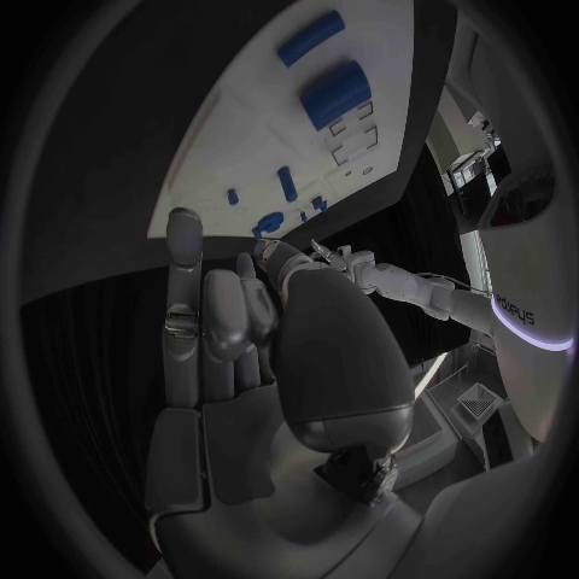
the surface at <185, 163> depth estimate: 12 centimeters.
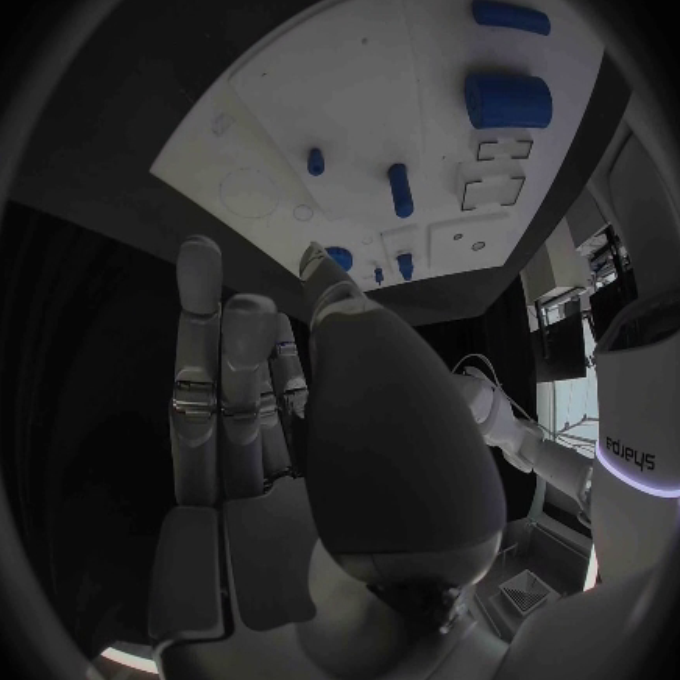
the surface at <396, 275> depth estimate: 37 centimeters.
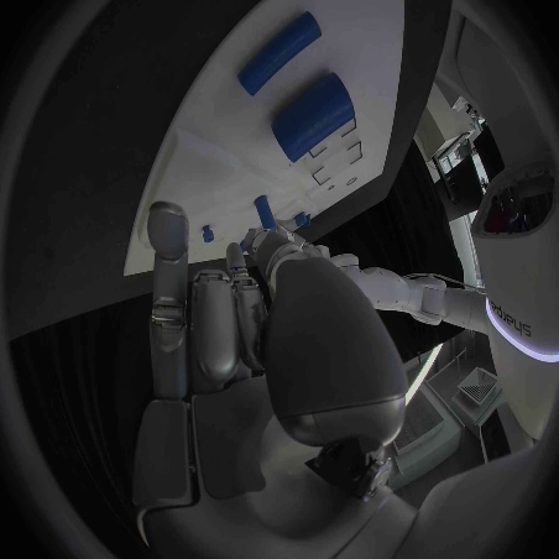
the surface at <395, 123> depth estimate: 16 centimeters.
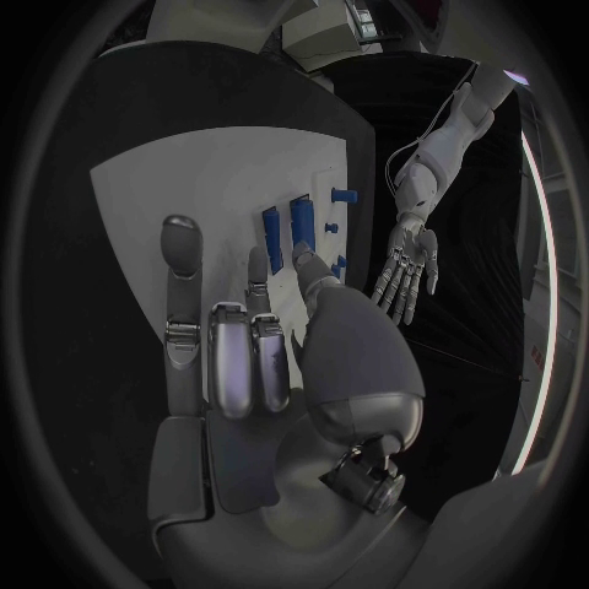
the surface at <352, 196> depth estimate: 24 centimeters.
